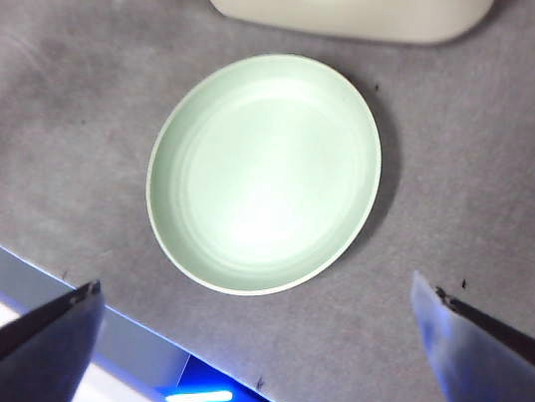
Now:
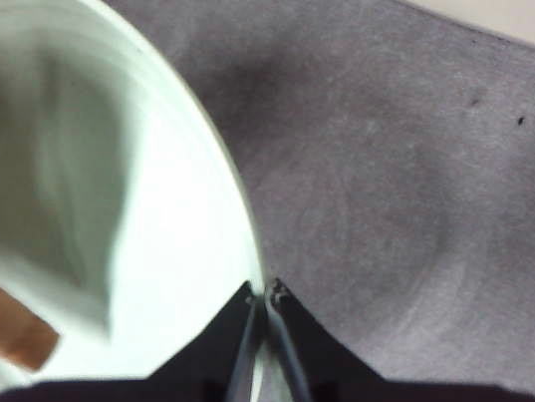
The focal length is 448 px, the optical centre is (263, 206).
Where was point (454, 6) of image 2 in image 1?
[319, 25]
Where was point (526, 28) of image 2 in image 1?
[361, 29]
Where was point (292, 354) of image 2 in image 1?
on the gripper
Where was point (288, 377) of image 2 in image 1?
on the gripper
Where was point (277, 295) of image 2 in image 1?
on the gripper
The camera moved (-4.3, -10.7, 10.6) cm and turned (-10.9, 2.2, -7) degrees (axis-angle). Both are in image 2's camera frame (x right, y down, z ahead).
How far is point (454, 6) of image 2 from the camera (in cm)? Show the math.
Same point in image 1: (319, 25)
Lens distortion: small
Corrected for the turn = (319, 25) rotated by (10.9, -2.2, 7) degrees = (336, -74)
Shift in x = 336 - 454 = -118 px
Pixels from centre = 336 - 263 = 73 px
Depth = (focal length * move right - pixels from centre * move ahead) / shift = (448 * (-4.3) - 73 * 10.6) / (-118) = (-1926.4 - 773.8) / (-118) = -2700.2 / (-118) = 22.9 cm
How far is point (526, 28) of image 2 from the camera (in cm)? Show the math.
Same point in image 1: (361, 29)
Lens distortion: small
Corrected for the turn = (361, 29) rotated by (10.9, -2.2, 7) degrees = (380, -62)
Shift in x = 380 - 526 = -146 px
Pixels from centre = 380 - 263 = 117 px
Depth = (focal length * move right - pixels from centre * move ahead) / shift = (448 * (-4.3) - 117 * 10.6) / (-146) = (-1926.4 - 1240.2) / (-146) = -3166.6 / (-146) = 21.7 cm
